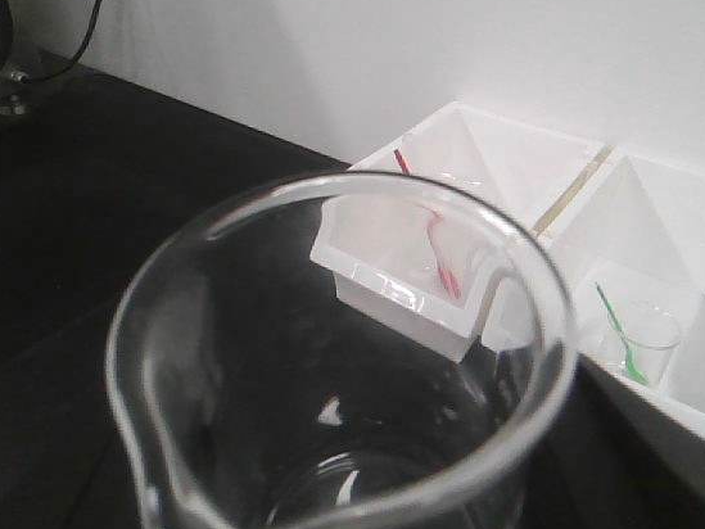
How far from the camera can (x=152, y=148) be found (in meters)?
0.792

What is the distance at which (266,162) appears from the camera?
0.771 m

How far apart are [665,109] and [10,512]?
0.574 meters

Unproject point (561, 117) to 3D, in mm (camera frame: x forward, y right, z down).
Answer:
(592, 197, -139)

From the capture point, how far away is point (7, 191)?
70.4cm

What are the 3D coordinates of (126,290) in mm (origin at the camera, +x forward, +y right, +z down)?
(581, -204, 23)

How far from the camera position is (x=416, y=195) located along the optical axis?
118mm

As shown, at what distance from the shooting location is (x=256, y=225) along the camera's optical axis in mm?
114

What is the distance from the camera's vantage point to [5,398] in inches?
18.89

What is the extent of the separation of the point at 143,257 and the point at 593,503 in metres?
0.595

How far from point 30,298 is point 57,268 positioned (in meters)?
0.042

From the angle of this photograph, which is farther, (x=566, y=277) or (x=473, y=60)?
(x=473, y=60)

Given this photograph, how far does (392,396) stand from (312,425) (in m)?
0.017

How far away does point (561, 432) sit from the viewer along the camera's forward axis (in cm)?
9.2

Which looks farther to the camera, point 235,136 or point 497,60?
point 235,136

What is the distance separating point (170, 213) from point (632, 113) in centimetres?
46.3

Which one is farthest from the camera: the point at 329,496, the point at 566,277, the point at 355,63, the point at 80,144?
the point at 80,144

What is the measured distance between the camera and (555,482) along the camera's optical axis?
8.7 cm

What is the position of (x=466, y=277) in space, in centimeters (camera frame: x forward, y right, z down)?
(11.8, 2.1, 0.2)

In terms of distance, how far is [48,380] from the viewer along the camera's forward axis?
0.493 metres

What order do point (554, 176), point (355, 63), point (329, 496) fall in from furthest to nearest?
point (355, 63) → point (554, 176) → point (329, 496)
